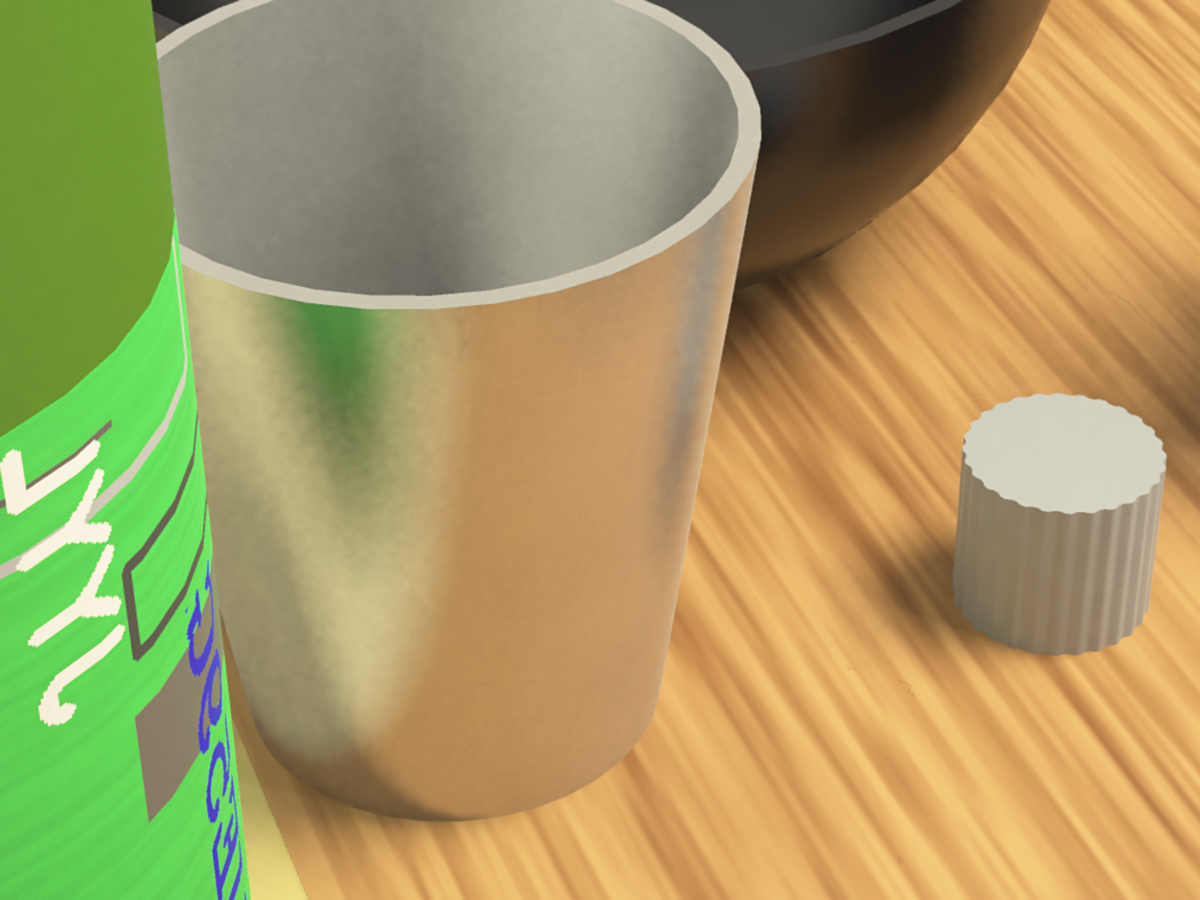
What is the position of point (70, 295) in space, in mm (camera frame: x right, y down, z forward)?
(-46, -13, 268)

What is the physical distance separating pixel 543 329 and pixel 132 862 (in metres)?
0.11

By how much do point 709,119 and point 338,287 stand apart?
2.77 inches

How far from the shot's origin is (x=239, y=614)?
0.44m

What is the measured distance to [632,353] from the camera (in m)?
0.40

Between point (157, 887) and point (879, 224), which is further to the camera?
point (879, 224)

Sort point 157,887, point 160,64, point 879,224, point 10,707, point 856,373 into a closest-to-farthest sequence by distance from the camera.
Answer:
1. point 10,707
2. point 157,887
3. point 160,64
4. point 856,373
5. point 879,224

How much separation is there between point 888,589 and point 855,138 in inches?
2.84

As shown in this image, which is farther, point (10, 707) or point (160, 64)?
point (160, 64)

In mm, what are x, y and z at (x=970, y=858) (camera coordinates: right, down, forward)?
(53, 59, 444)

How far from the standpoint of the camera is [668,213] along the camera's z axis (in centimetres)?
44.9

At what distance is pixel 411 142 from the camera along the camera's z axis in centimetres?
46.4

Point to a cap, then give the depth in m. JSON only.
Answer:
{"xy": [1057, 523], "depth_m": 0.465}

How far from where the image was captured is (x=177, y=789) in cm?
31.0

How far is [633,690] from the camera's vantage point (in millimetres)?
452

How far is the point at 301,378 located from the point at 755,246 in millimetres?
133

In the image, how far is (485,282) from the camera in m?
0.47

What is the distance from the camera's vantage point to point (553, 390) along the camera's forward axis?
39.6 cm
